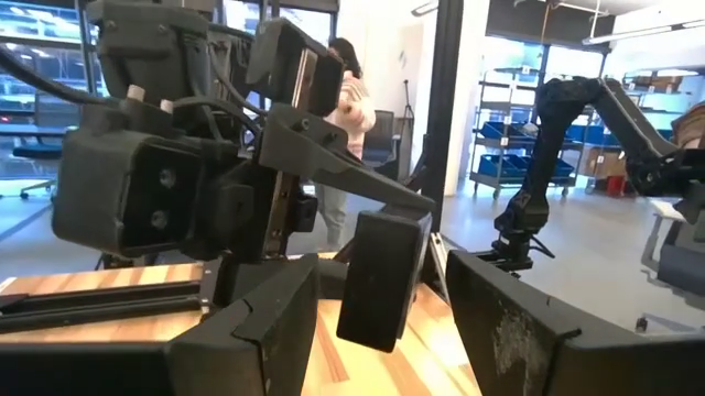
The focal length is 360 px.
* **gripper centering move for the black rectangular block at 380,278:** left by 0.002 meters; down by 0.006 meters
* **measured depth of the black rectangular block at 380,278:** 0.113 meters
